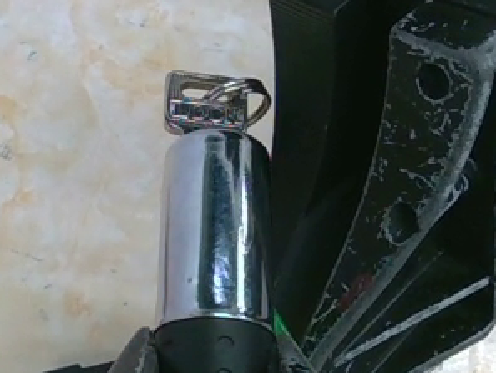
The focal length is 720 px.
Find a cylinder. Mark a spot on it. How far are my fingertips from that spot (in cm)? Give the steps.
Where the fingertips would meet: at (217, 352), depth ≈ 14.9 cm
Cylinder: at (217, 161), depth ≈ 13.0 cm
Forward = object depth − fingertip depth = 13.0 − 14.9 = -1.9 cm
Right of the fingertips ≈ 0.0 cm
Down from the fingertips ≈ -3.7 cm
Straight-line distance = √(forward² + right² + down²) = √((-1.9)² + 0.0² + (-3.7)²) = 4.2 cm
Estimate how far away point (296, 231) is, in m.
0.18
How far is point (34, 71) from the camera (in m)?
0.37
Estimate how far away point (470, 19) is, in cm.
13.5
